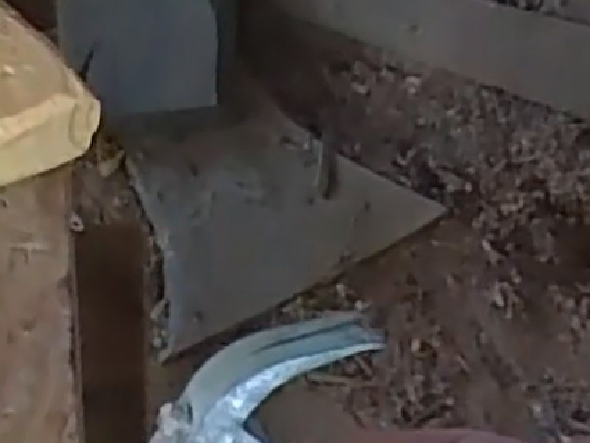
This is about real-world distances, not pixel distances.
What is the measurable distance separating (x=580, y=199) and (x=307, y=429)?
48.1 cm

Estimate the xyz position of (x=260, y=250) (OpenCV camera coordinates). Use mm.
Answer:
(-46, 35, 1289)

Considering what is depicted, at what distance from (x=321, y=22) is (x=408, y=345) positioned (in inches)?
19.56

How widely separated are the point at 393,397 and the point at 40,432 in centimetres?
89.1

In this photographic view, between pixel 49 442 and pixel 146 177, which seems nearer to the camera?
pixel 49 442

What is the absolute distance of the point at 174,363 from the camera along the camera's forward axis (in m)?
1.22

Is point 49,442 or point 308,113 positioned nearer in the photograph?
point 49,442

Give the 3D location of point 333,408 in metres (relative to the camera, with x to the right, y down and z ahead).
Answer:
(0.039, 0.209, 1.201)

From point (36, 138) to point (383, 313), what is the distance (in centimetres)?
89.4

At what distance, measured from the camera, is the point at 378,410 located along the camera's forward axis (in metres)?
1.21

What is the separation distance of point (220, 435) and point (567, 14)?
1.33m

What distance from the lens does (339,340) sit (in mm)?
331

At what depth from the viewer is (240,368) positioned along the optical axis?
0.33 m

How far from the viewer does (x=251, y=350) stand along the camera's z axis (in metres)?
0.34

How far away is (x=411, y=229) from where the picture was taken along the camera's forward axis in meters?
1.32

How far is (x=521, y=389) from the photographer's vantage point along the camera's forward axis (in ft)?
4.08

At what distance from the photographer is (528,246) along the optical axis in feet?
4.36

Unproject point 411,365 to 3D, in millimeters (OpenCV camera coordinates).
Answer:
(130, 165, 1246)

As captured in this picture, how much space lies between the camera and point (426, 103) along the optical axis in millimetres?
1470

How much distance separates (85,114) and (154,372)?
0.82 metres
